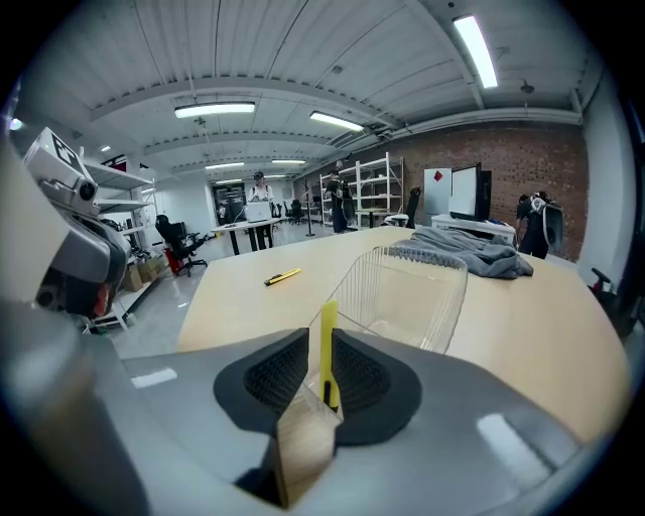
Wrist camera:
Operator: Depth-wise, the point at (251, 181) or the point at (427, 184): which comes first? Reply in plain English.
Robot: The closer one is the point at (427, 184).
Operator: Which object has the greater depth, the point at (298, 125) or the point at (245, 180)? Reply in plain English.
Robot: The point at (245, 180) is further.
Operator: closer to camera: the point at (323, 122) or the point at (391, 187)? Reply in plain English.
Robot: It's the point at (323, 122).
Operator: Tell me the distance between the camera and the point at (201, 256). Use cm. Reply in plain English.
Robot: Estimated at 329cm.
